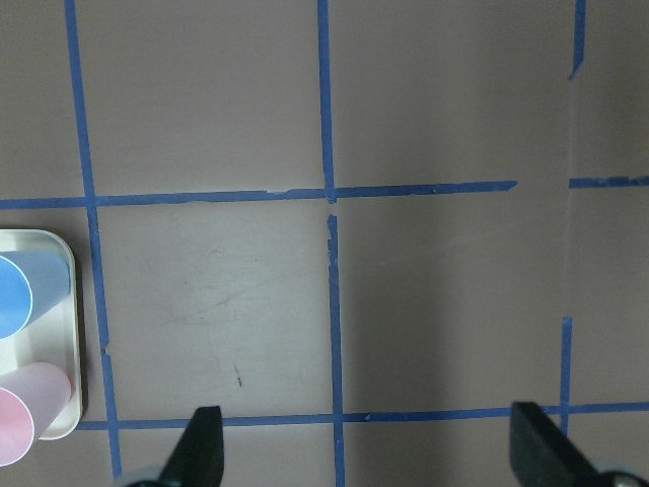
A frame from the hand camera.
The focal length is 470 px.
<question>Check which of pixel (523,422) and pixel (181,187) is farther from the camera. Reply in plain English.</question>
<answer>The farther one is pixel (181,187).</answer>
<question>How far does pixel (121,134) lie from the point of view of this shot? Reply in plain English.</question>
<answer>46 centimetres from the camera.</answer>
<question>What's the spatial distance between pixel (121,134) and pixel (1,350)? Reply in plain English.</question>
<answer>Straight line: 26 centimetres.</answer>
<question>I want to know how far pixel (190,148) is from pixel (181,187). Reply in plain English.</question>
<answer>About 4 centimetres.</answer>
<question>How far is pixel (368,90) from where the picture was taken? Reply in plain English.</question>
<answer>Close to 45 centimetres.</answer>
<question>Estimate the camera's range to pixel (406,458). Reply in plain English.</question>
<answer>Depth: 50 centimetres.</answer>
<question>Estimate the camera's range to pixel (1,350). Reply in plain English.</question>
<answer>The depth is 48 centimetres.</answer>
